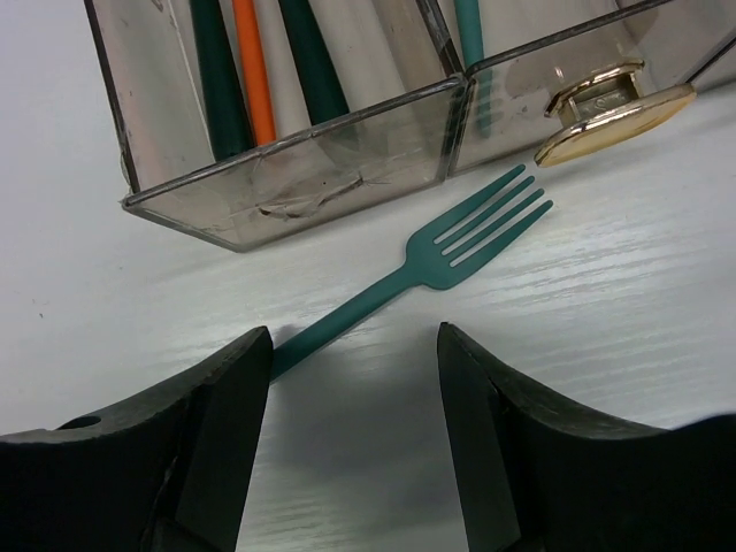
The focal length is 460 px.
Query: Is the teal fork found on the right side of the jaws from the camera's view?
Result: Yep.
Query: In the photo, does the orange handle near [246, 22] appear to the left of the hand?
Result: Yep.
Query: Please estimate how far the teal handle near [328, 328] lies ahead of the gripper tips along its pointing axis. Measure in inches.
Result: 0.2
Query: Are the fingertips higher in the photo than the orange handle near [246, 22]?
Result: Nope.
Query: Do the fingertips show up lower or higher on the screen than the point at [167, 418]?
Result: Higher.
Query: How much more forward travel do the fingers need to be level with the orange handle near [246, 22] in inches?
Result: 3.8
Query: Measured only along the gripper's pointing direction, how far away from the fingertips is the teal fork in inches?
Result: 0.8
